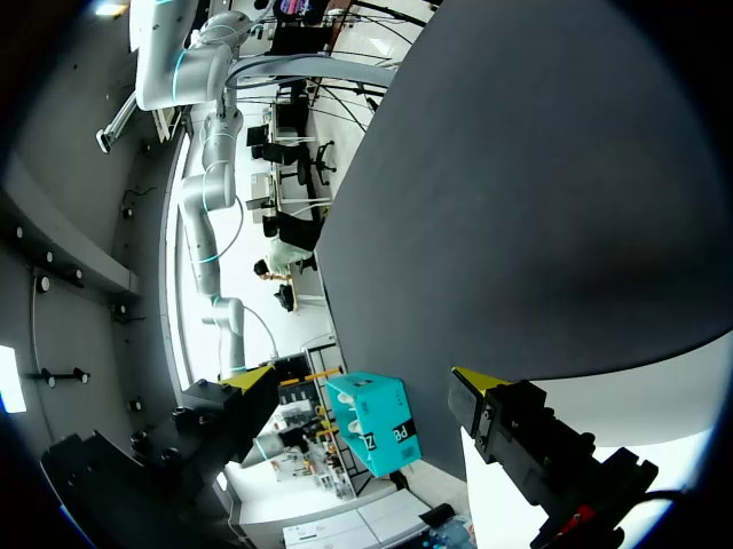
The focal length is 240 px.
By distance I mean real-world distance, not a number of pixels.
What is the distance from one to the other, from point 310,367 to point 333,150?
2.91 m

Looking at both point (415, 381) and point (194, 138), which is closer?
point (415, 381)

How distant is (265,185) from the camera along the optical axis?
3.78m

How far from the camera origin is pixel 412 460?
582 mm

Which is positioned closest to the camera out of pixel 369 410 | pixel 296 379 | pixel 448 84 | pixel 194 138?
pixel 448 84

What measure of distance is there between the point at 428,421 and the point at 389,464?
0.19 metres

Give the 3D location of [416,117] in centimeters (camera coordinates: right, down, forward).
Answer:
(10.8, -33.7, 40.7)

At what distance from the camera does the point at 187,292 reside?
2.88 metres

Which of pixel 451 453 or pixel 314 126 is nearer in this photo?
pixel 451 453

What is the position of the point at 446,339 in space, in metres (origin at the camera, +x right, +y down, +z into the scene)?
(0.166, 0.118, 0.460)

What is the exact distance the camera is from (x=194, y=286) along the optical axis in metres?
2.94

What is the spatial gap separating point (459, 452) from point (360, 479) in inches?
147.14

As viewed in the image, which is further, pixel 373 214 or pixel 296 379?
pixel 296 379

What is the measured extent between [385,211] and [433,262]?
0.21 m

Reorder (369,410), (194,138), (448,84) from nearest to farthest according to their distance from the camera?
(448,84) → (369,410) → (194,138)

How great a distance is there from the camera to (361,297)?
0.84 metres

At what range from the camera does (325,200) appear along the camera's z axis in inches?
135.29

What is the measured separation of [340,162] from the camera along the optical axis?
9.398 feet

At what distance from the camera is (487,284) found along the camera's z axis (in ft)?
1.14

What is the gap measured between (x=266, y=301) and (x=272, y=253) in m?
0.96

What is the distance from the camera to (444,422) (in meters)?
0.48

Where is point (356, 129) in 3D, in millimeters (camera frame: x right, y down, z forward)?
(-78, -1681, 2316)

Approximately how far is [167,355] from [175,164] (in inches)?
123.00
